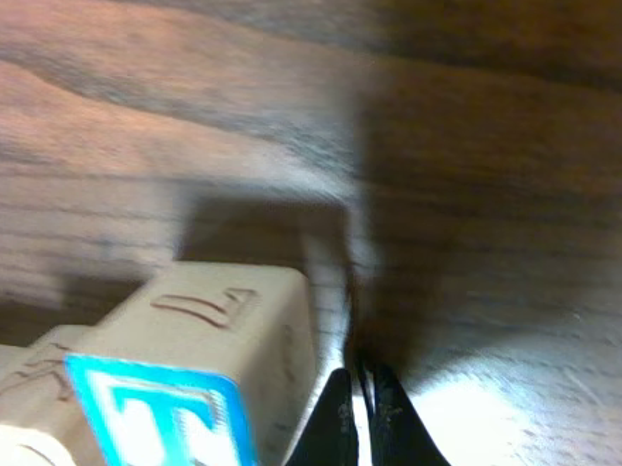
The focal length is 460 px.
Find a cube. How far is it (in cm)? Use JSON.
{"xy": [191, 367], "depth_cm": 6.8}
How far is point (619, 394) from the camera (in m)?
0.08
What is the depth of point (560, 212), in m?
0.07
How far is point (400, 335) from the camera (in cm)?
9.0
